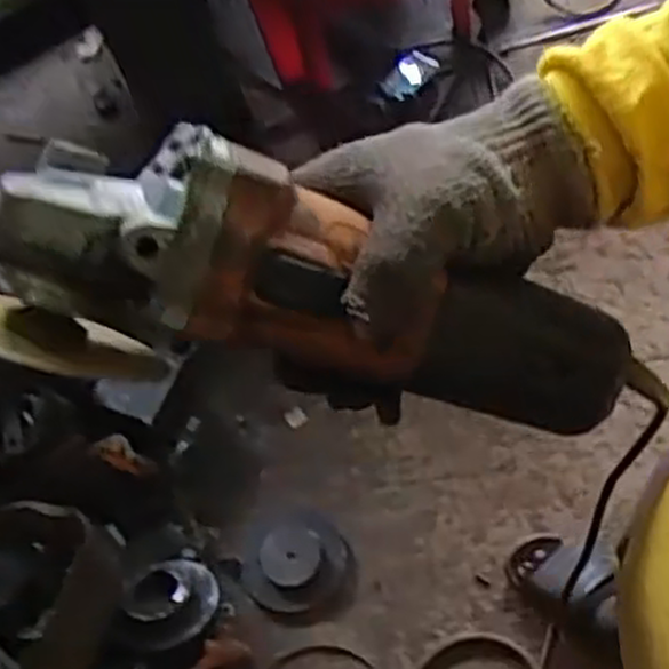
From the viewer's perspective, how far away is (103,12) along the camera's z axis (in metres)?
1.56

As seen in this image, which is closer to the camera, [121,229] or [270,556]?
[121,229]

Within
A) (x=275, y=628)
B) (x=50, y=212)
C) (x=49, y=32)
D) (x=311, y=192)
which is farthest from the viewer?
(x=49, y=32)

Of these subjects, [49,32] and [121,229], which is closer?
[121,229]

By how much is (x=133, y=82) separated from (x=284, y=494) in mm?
742

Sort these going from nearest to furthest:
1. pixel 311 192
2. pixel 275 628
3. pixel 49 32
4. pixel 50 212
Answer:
1. pixel 50 212
2. pixel 311 192
3. pixel 275 628
4. pixel 49 32

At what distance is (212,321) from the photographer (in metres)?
0.33

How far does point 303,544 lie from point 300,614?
0.10m

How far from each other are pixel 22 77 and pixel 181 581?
887 mm

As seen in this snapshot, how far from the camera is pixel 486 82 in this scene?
155.8cm

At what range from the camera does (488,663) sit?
1165 millimetres

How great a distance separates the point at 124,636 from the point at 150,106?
90.9 centimetres

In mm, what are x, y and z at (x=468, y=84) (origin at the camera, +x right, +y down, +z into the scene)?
(224, -408, 1542)

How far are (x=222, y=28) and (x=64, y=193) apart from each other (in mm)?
1381

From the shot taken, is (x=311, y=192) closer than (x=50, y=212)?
No

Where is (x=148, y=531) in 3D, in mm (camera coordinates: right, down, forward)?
(-254, 272, 1261)

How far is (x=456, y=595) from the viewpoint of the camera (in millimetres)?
1224

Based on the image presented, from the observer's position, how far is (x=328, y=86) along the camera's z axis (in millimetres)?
1560

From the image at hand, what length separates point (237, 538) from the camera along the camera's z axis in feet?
4.16

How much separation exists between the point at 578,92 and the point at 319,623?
100.1cm

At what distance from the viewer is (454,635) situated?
3.870ft

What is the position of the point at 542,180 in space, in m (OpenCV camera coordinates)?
(0.083, -0.061, 0.362)

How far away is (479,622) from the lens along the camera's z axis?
1.19 meters
